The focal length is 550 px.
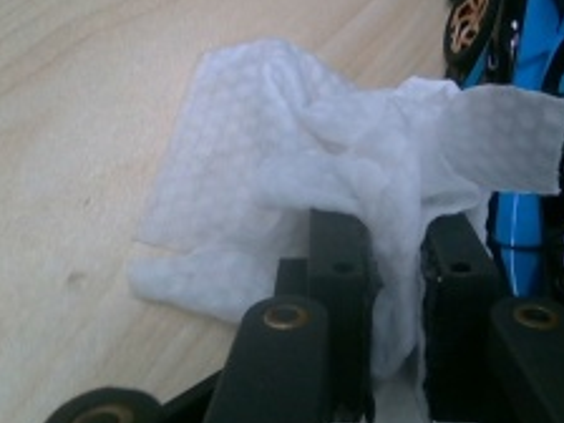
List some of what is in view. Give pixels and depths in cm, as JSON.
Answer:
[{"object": "crumpled white wipe", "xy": [336, 169], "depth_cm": 9.1}]

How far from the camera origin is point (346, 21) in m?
0.128

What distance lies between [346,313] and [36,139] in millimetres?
69

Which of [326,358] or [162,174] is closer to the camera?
[326,358]

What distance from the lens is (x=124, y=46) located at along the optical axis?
11.4 cm

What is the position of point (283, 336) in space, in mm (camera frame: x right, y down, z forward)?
(0, 15, 65)

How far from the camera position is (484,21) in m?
0.116

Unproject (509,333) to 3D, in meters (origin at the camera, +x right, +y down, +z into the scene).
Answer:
(0.027, 0.014, 0.063)

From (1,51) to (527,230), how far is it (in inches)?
4.10

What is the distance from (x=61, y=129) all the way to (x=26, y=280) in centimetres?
2.9

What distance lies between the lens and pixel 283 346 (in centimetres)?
6.3

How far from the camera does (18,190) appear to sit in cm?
10.3

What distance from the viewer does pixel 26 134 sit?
0.347ft

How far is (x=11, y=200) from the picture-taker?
0.102 metres

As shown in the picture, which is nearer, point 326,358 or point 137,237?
point 326,358

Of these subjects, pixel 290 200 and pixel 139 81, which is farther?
pixel 139 81

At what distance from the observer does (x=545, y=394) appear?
0.176ft
